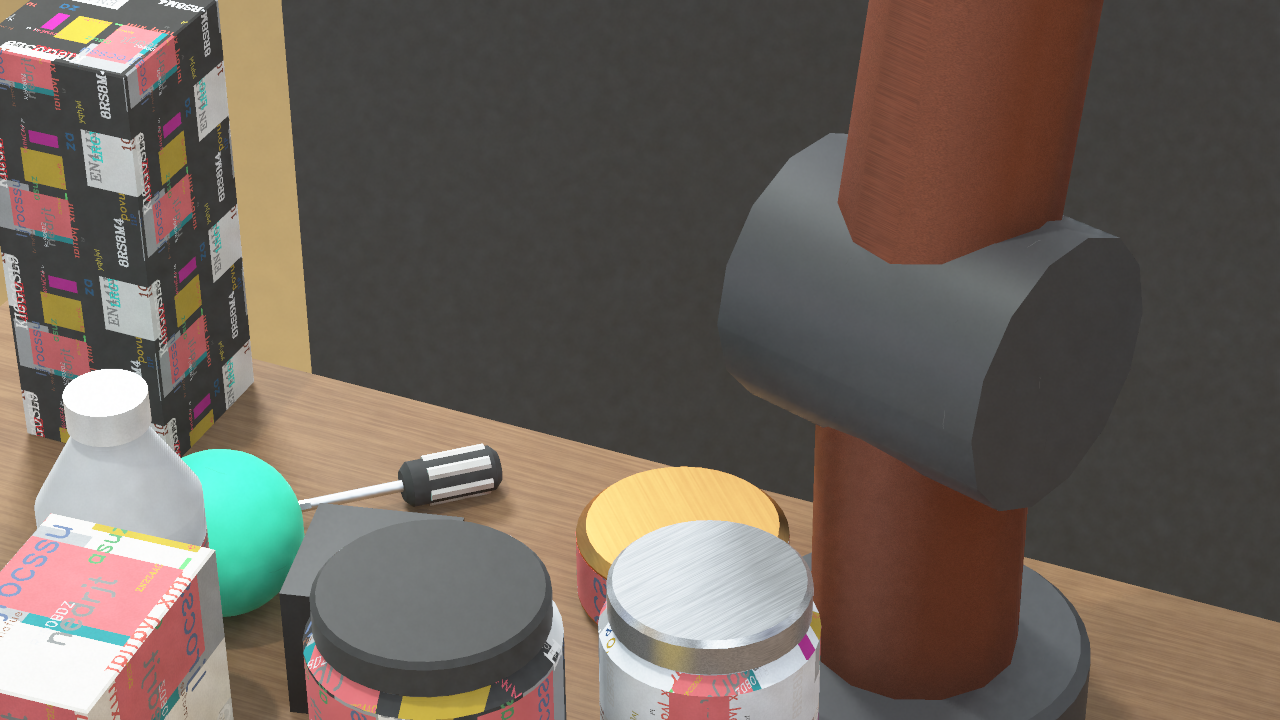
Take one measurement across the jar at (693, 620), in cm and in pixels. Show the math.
True span: about 7.6 cm
Edge pixels: (599, 620), (819, 620)
Apparent span = 819 - 599 = 220 px
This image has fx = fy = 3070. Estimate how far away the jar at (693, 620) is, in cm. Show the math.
Distance from the camera = focal length * true span / apparent span = 3070 * 7.6 / 220 = 106.1 cm
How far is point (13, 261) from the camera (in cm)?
128.3
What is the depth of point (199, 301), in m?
1.30
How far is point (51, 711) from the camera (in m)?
0.94
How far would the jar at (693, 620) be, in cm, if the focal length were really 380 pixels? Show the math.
Distance from the camera = focal length * true span / apparent span = 380 * 7.6 / 220 = 13.1 cm
